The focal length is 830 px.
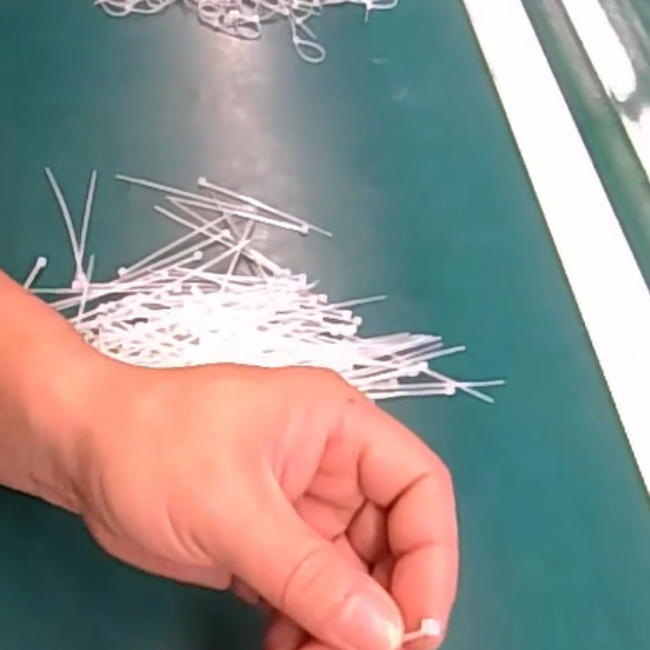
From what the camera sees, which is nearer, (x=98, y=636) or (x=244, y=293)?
(x=98, y=636)

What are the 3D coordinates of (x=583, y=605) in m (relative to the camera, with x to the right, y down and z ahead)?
(0.103, 0.113, 0.365)

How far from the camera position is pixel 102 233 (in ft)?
1.381

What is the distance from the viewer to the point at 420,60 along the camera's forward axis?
20.74 inches

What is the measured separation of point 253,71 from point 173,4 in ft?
0.259

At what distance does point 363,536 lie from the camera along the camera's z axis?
0.883 feet

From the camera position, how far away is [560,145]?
61.1 centimetres

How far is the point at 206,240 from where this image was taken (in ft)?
1.398

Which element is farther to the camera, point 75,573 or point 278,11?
point 278,11

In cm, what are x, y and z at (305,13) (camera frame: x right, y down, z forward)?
(-1.3, -20.8, 53.6)

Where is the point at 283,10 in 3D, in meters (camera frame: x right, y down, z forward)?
(-0.028, -0.211, 0.535)

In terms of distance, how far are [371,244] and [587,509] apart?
0.164m

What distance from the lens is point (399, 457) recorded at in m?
0.256

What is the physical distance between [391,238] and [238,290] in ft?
0.310

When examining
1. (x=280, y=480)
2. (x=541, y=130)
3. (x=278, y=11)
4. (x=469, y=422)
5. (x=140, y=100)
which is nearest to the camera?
(x=280, y=480)

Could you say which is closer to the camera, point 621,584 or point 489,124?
point 621,584

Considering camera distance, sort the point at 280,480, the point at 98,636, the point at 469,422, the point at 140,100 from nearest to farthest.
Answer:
the point at 280,480 → the point at 98,636 → the point at 469,422 → the point at 140,100

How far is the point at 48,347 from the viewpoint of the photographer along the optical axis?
0.276 m

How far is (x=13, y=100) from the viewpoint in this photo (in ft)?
1.518

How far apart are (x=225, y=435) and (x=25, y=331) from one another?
3.46 inches

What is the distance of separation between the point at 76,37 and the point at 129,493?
35.8 centimetres

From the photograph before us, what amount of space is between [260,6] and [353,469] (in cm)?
37.9

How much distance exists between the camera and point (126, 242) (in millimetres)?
418
